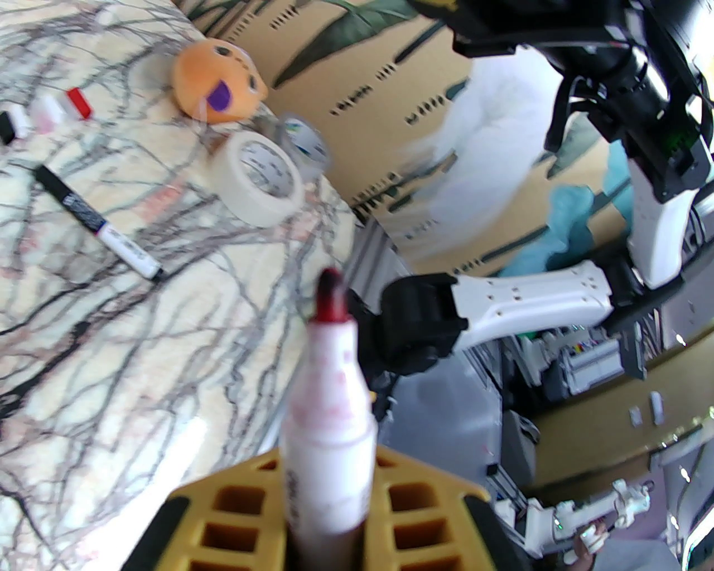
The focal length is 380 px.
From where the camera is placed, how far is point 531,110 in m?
0.479

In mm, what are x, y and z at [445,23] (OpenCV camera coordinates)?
(47, -99, 114)

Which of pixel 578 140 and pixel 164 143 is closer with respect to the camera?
pixel 164 143

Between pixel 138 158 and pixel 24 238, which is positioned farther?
pixel 138 158

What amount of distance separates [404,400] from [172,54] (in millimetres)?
584

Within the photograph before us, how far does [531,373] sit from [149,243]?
1251 millimetres

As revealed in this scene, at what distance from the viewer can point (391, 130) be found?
1.881 feet

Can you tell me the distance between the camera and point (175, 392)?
0.258 meters

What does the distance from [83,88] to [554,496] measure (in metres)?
3.435

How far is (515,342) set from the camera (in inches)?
43.02

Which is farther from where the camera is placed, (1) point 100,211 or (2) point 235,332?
(2) point 235,332

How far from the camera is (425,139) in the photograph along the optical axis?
0.565 metres

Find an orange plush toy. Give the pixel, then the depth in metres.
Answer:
(217, 82), 0.340 metres

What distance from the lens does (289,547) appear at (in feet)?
0.184

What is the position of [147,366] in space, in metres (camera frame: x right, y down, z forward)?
(-0.133, 0.069, 0.250)

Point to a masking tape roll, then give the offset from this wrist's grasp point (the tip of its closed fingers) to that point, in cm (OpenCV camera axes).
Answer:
[263,177], offset (-6.5, -15.5, 31.9)

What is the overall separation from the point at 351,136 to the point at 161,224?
0.390 meters

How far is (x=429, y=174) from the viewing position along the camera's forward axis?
0.596 metres

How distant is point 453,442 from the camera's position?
551 mm
